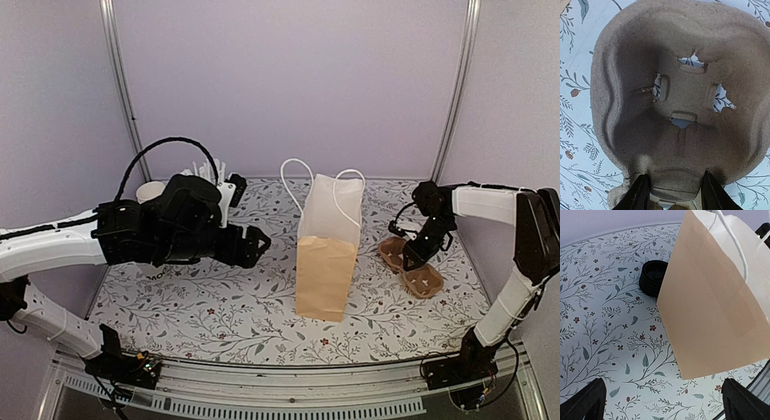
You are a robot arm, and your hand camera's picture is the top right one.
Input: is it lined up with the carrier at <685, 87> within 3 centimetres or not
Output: no
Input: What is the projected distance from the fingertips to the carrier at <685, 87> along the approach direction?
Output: 0.038 metres
